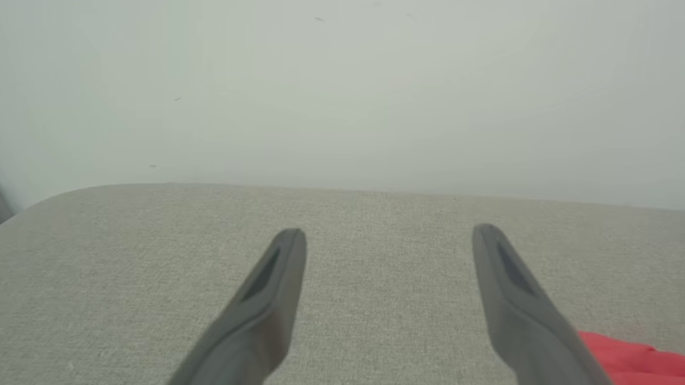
- In this picture, how far from the camera is pixel column 501, row 29 (centimetres)? Return JSON.
- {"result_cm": 54.7}
- Tell me the distance from the viewpoint to pixel column 54, row 56. Report lengths in centimetres. Return JSON.
- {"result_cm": 66.2}
- Let me know the depth of pixel column 480, row 39. Report lengths in centimetres. Return JSON.
- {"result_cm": 55.7}
- the depth at pixel column 115, row 160 (centimetres)? Return JSON.
- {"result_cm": 73.7}
- Pixel column 337, row 128 — depth (centimetres)? Return JSON.
- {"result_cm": 64.9}
